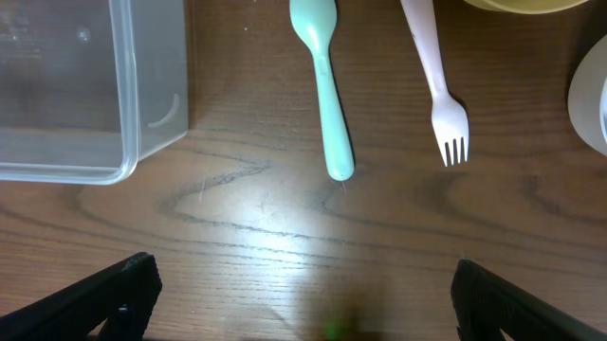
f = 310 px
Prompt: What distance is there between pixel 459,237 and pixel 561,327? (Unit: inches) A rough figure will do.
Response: 9 inches

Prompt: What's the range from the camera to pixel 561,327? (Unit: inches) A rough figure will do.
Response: 2 inches

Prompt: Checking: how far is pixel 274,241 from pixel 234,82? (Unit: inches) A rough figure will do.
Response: 6 inches

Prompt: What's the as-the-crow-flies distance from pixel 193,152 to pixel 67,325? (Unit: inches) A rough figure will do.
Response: 8 inches

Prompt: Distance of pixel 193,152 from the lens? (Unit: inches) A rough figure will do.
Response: 10 inches

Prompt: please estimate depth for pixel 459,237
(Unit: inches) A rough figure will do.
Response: 10 inches

